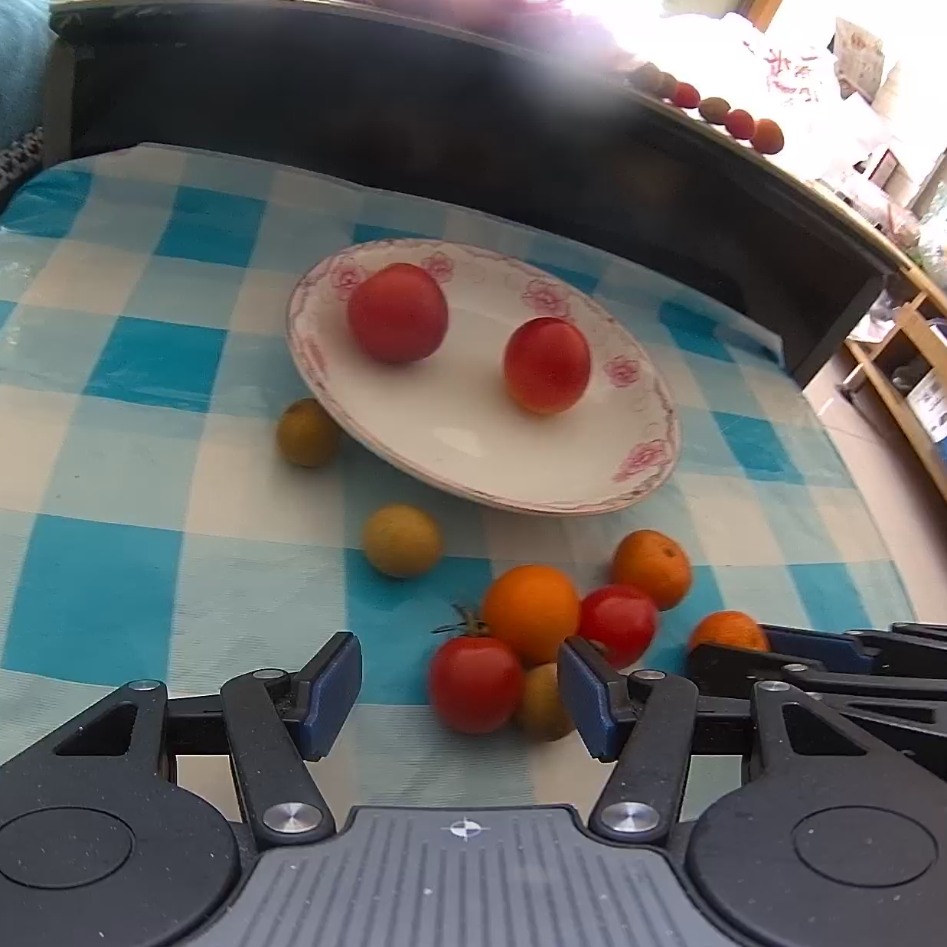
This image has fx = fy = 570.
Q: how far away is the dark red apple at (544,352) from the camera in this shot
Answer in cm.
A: The camera is separated from the dark red apple at (544,352) by 24.3 centimeters.
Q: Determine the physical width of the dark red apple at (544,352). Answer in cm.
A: To grasp the dark red apple at (544,352), the gripper must open about 4.0 centimeters.
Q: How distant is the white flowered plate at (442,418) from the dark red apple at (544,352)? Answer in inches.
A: The dark red apple at (544,352) and the white flowered plate at (442,418) sit about 2.1 inches from each other.
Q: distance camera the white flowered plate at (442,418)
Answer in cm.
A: In this image, the depth of the white flowered plate at (442,418) is roughly 24.4 centimeters.
